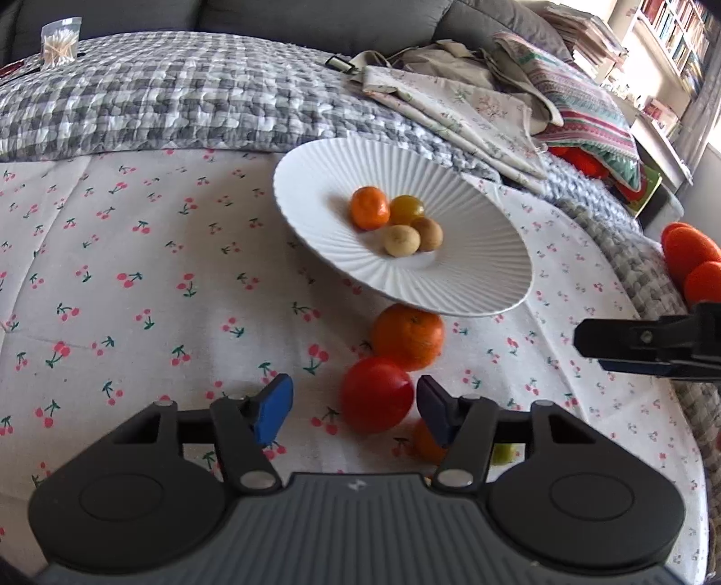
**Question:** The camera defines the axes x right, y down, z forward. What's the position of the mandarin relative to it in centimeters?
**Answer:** (1.1, -7.1, 24.5)

